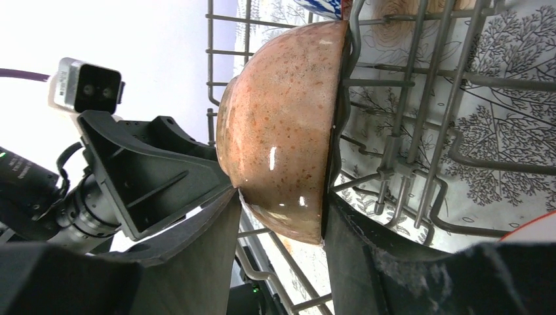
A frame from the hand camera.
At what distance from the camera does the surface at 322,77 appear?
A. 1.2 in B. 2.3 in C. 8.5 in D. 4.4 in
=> D.
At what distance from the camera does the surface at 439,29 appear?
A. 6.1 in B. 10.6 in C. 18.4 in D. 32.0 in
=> A.
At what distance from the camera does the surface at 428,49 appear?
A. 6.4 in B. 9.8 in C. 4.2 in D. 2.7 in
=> A.
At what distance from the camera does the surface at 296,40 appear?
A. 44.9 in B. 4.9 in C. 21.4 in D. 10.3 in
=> B.
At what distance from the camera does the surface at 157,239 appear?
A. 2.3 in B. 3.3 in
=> B.
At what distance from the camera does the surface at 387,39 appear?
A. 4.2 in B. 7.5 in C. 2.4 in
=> B.
